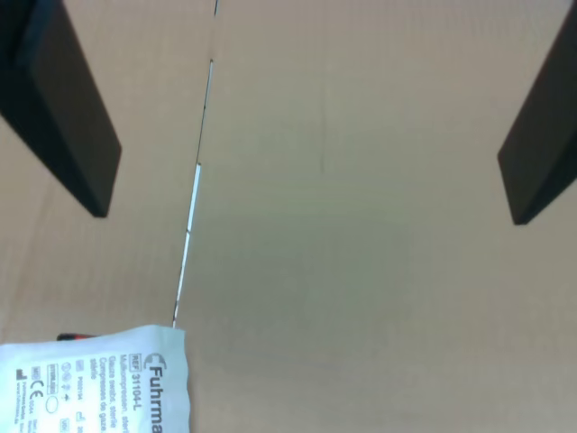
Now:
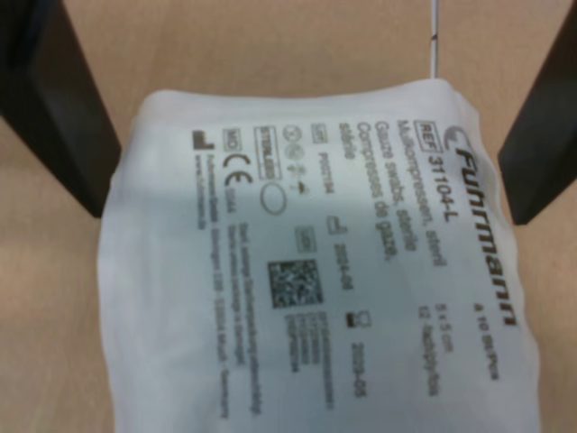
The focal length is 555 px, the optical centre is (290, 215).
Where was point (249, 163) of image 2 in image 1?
[43, 385]
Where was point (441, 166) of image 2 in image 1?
[138, 379]
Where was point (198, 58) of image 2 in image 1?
[41, 290]
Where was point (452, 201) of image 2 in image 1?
[139, 398]
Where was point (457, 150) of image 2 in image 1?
[150, 367]
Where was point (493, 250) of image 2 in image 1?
[159, 421]
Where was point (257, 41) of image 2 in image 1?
[78, 276]
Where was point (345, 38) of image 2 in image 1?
[131, 271]
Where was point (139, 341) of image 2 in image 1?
out of view
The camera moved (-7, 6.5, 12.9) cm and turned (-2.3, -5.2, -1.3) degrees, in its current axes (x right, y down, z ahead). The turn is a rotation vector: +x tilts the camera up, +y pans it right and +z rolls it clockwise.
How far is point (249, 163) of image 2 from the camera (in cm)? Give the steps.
In image 1: (43, 385)
Lens distortion: small
With the camera's turn undone = (43, 385) rotated by (2.3, 5.2, 1.3) degrees = (100, 351)
Shift in y = 351 - 163 = 188 px
Pixels from centre = 351 - 215 = 136 px
Depth = (focal length × move down - pixels from centre × move ahead) / shift = (555 × 6.5 - 136 × 12.9) / 188 = (3607.5 - 1754.4) / 188 = 1853.1 / 188 = 9.9 cm
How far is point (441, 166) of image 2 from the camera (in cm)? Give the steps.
In image 1: (138, 379)
Lens distortion: small
With the camera's turn undone = (138, 379) rotated by (2.3, 5.2, 1.3) degrees = (189, 349)
Shift in x = 189 - 441 = -252 px
Pixels from centre = 189 - 290 = -101 px
Depth = (focal length × move right - pixels from centre × move ahead) / shift = (555 × (-7) - (-101) × 12.9) / (-252) = (-3885 - (-1302.9)) / (-252) = -2582.1 / (-252) = 10.2 cm
